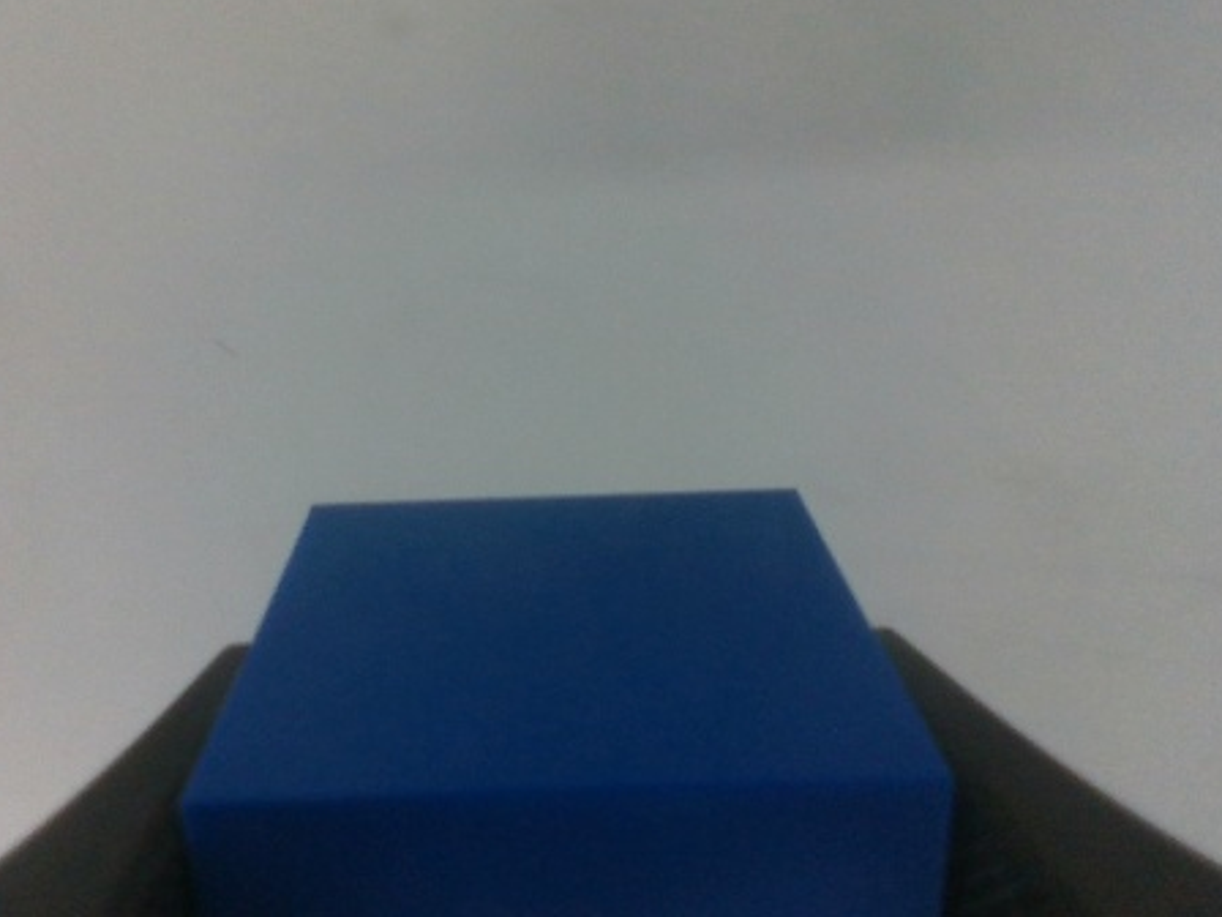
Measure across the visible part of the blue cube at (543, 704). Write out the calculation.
Physical span ≈ 5.6 cm
Edge pixels: (227, 704), (909, 704)
Apparent span = 909 - 227 = 682 px
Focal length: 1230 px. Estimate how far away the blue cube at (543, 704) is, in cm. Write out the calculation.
Distance = focal length * physical span / apparent span = 1230 * 5.6 / 682 = 10.1 cm
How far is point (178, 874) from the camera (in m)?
0.088
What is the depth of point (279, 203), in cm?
20.0
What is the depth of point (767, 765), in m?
0.092
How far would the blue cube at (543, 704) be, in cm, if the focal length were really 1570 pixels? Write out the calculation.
Distance = focal length * physical span / apparent span = 1570 * 5.6 / 682 = 12.9 cm
